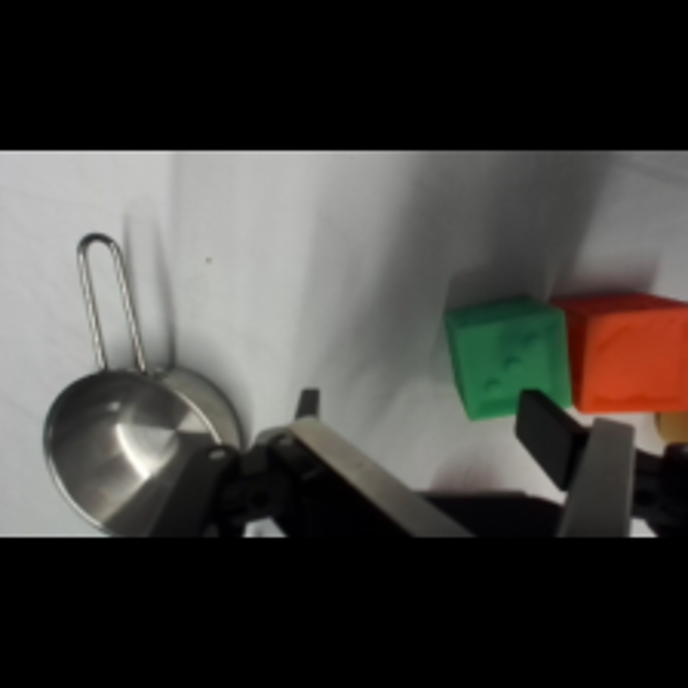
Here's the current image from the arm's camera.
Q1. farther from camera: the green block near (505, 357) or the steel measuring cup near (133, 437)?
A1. the steel measuring cup

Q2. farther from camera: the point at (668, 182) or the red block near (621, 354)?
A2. the point at (668, 182)

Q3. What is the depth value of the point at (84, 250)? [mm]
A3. 235 mm

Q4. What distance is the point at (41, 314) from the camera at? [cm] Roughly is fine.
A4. 28 cm

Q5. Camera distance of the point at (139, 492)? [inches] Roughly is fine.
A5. 11 in

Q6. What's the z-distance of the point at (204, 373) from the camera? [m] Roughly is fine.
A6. 0.27 m

